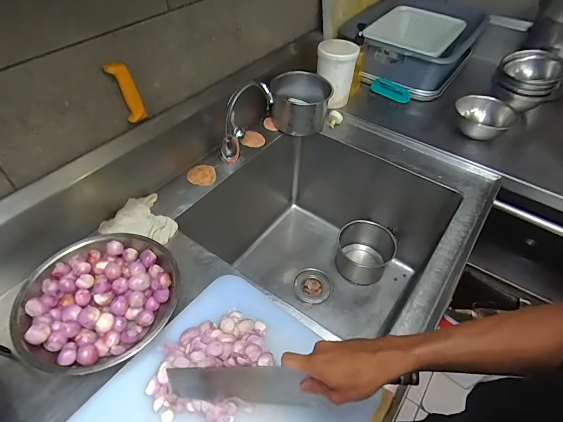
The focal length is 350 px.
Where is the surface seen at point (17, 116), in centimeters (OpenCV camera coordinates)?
(-42.5, -15.3, 56.6)

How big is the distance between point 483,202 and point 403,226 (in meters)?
0.261

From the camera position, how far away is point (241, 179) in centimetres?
126.8

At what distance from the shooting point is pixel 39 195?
0.654 meters

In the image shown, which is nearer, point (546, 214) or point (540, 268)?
point (546, 214)

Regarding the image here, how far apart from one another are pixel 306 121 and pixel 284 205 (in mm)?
416

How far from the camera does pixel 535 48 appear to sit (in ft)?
3.361

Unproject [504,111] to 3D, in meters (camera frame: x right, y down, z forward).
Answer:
(0.634, -0.284, 1.003)

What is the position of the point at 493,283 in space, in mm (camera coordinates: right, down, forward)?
(781, 266, 1299)

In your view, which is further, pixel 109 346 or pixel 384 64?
pixel 384 64

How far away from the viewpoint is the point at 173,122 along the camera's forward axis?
2.868 feet

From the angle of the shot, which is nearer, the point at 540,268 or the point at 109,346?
the point at 109,346

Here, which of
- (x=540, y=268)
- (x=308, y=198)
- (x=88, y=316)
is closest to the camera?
(x=88, y=316)

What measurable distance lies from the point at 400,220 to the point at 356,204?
0.468 feet

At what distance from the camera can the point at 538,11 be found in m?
1.091

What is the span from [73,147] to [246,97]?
493mm

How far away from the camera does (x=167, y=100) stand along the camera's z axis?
0.817 meters

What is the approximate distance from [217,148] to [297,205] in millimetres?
401

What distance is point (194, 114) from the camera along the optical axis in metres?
0.925

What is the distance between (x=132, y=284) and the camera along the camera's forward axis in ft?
2.036

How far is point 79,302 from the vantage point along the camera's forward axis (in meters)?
0.599

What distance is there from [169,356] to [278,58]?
86.0 centimetres

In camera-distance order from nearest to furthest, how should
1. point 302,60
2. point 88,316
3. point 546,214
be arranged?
point 88,316 → point 546,214 → point 302,60
